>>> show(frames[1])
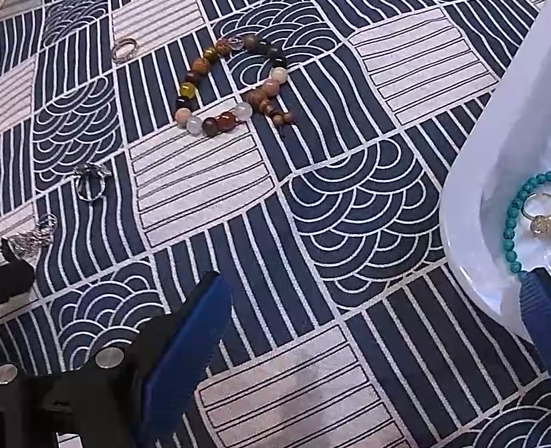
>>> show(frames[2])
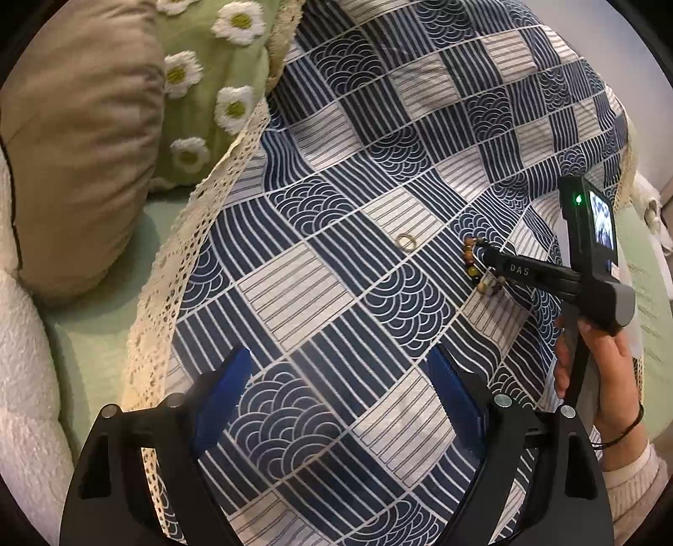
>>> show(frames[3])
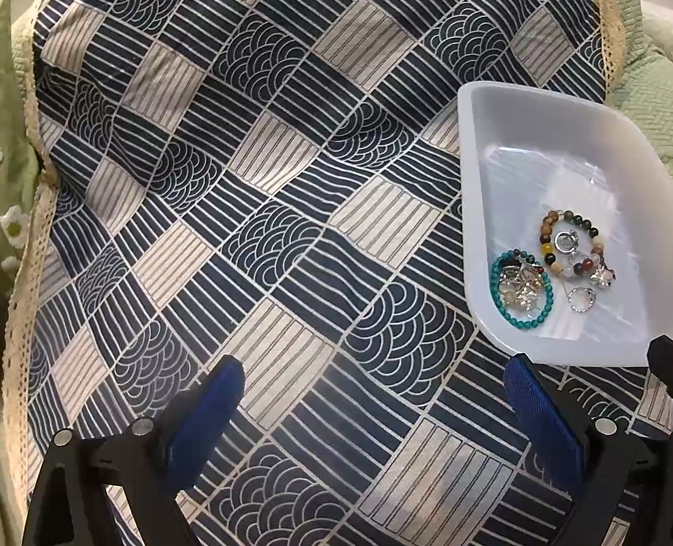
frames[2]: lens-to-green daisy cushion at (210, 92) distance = 159 mm
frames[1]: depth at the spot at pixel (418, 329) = 173 mm
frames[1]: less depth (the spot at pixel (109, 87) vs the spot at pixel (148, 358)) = The spot at pixel (148, 358)
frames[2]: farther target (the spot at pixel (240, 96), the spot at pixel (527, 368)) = The spot at pixel (527, 368)
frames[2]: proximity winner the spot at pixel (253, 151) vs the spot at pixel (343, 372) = The spot at pixel (343, 372)
